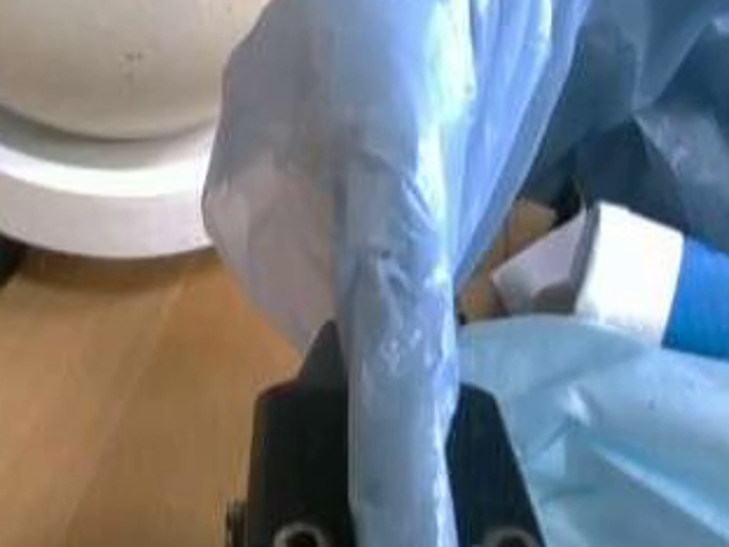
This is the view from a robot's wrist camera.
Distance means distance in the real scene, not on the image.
Straight-line distance, the spot at (19, 255) to the spot at (674, 412): 19 inches.
Straight-line distance, the spot at (683, 57) to the spot at (554, 272): 2 inches.
Straight-line distance, the spot at (183, 108) to the spot at (678, 80): 12 inches.
Along the camera's viewing axis, the spot at (183, 108) is 17 inches out.
Seen from the camera, the spot at (554, 272) lies at a depth of 8 inches.
